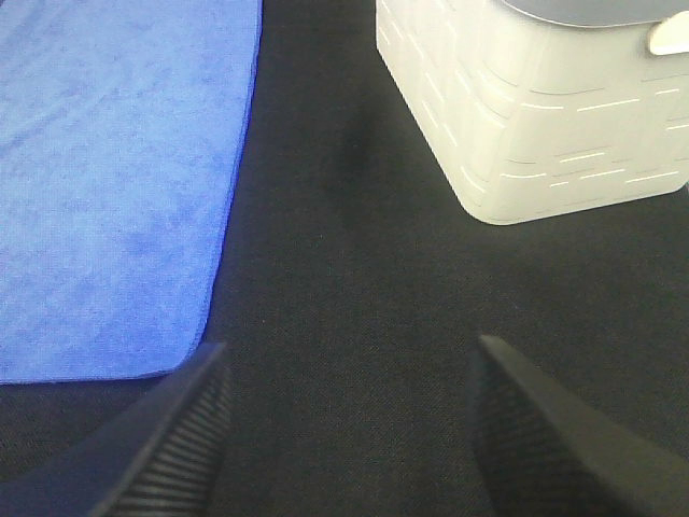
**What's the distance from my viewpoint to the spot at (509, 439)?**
Around 9.7 cm.

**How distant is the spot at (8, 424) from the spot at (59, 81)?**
~30.9 cm

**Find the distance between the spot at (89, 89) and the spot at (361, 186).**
roughly 25.6 cm

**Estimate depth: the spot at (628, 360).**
Roughly 31.7 cm from the viewpoint.

